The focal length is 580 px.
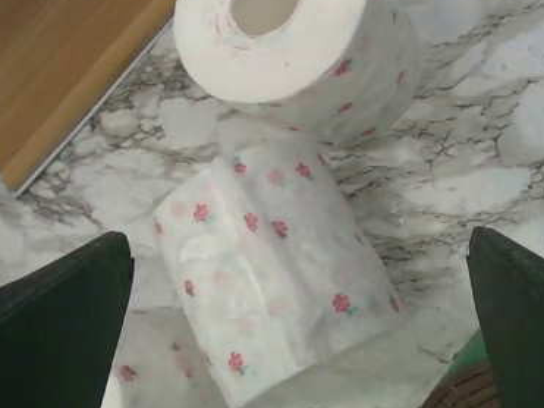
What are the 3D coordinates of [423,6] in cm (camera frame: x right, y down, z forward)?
(10.0, -13.0, 36.6)

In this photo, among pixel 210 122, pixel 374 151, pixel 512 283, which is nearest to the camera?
pixel 512 283

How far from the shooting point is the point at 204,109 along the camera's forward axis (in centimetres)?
43.7

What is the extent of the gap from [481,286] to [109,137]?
1.304 ft

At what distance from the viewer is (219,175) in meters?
0.30

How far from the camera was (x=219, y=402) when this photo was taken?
375 mm

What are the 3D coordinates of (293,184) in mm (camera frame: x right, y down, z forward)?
(12, -11, 304)

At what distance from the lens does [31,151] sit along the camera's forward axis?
0.50m

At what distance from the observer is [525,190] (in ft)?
1.07

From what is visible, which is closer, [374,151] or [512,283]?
[512,283]

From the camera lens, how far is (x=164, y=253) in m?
0.33

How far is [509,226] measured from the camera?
328 millimetres

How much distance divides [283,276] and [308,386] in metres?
0.13

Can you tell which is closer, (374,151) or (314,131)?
(314,131)

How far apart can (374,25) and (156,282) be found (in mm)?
259

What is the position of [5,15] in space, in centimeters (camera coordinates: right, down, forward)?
(-24.5, -17.4, 53.8)

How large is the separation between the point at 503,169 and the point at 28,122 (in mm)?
389

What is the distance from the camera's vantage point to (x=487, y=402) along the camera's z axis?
211 mm

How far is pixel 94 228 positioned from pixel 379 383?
0.840 feet

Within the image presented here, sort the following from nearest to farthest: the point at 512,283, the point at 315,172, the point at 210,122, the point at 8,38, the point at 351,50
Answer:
the point at 512,283
the point at 351,50
the point at 315,172
the point at 210,122
the point at 8,38

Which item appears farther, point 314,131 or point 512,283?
point 314,131

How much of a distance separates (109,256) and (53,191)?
1.292 feet

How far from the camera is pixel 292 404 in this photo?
381 mm
